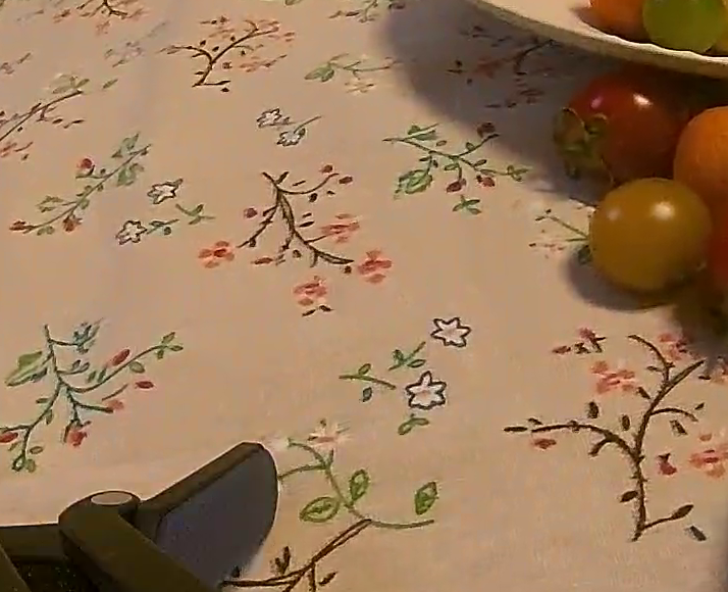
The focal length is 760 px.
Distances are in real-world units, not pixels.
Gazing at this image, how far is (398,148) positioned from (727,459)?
0.13 metres

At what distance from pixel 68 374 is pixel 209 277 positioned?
0.05 meters

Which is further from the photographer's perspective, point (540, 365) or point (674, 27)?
point (674, 27)

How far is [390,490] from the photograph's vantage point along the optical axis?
0.500ft

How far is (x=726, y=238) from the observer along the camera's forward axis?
155mm

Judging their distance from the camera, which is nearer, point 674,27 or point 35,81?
point 674,27

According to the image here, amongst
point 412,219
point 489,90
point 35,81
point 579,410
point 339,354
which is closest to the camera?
point 579,410

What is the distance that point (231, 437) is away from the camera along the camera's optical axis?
166 mm

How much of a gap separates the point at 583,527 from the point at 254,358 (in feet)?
0.28

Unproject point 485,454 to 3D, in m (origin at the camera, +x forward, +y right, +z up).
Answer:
(0.155, 0.025, -0.033)

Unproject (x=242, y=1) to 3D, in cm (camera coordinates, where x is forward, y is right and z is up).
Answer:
(32.0, -5.8, 12.9)

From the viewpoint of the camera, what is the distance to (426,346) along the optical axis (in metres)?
0.18

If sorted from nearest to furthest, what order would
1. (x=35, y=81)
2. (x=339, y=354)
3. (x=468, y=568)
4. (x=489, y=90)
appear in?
(x=468, y=568) → (x=339, y=354) → (x=489, y=90) → (x=35, y=81)

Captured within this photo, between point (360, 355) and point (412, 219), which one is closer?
point (360, 355)

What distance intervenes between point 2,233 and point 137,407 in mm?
95

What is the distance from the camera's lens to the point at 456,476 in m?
0.15

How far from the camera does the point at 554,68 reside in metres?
0.26

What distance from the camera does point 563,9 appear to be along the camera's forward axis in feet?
0.86

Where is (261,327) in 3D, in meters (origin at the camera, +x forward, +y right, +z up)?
(0.188, -0.026, -0.008)

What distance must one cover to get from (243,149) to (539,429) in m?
0.14

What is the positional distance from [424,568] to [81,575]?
72mm

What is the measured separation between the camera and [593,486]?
146 mm

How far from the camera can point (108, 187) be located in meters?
0.24
